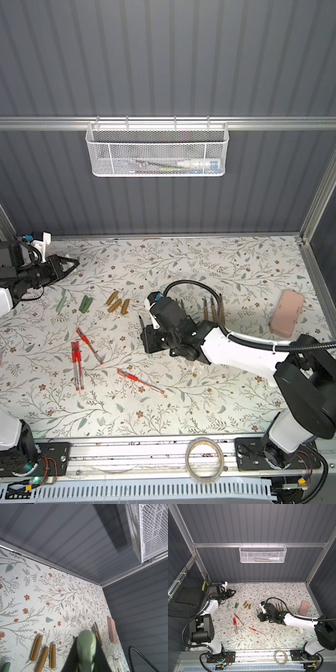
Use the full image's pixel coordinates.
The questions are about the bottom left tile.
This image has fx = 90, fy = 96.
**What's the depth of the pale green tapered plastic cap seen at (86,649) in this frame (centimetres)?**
6.8 cm

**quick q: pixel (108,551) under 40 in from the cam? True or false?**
true

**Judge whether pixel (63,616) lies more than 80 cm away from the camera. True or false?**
false

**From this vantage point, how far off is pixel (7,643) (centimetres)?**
21.6 cm

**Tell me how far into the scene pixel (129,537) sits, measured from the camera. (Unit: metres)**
0.467 m

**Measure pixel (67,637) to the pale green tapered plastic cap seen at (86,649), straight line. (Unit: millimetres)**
326 mm

